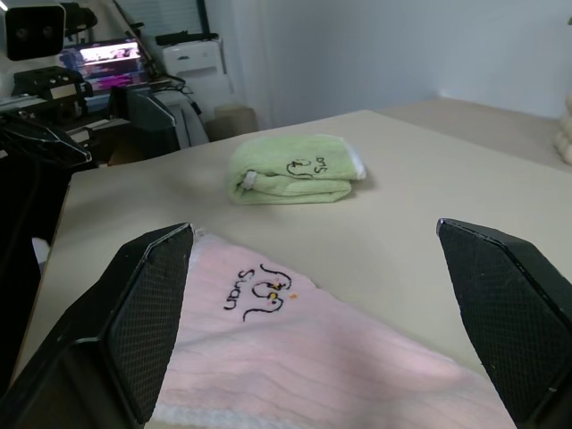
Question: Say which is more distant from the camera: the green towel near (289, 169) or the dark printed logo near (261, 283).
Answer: The green towel, I'd say.

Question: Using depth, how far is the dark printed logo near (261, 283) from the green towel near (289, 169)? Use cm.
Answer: Around 17.4 cm, point to point.

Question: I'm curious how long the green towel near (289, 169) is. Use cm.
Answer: Looks like 16.6 cm.

